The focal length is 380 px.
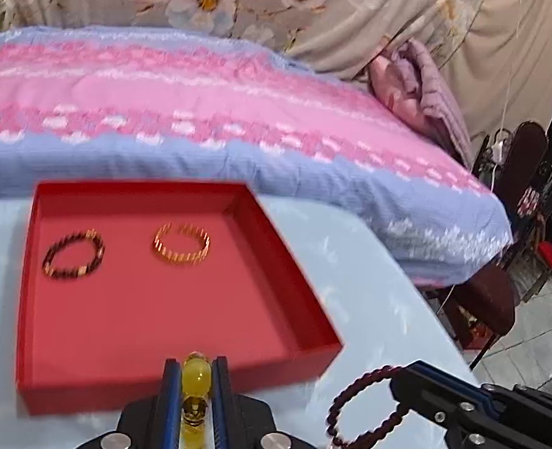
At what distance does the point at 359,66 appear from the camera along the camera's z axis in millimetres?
1272

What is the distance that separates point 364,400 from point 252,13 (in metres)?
1.184

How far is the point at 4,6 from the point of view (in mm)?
765

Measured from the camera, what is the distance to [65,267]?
1.046ft

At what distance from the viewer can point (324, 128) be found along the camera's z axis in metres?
0.786

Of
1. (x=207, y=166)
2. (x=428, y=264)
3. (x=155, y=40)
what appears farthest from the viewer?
(x=155, y=40)

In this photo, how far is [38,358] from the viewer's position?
0.777 ft

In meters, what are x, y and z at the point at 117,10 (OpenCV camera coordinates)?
(-0.441, -0.675, 0.971)

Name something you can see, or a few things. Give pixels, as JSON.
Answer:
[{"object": "dark red bead bracelet", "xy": [366, 410]}]

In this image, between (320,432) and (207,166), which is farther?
(207,166)

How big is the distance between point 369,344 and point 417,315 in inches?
4.02

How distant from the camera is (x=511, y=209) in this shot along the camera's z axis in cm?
133.6

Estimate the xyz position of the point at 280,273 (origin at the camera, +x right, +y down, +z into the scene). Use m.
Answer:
(0.004, 0.048, 0.375)

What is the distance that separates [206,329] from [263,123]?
1.502ft

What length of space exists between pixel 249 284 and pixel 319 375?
0.119 m

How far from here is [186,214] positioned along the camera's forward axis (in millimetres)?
441

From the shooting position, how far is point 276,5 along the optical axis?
1125 millimetres

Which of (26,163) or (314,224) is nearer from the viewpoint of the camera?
(26,163)
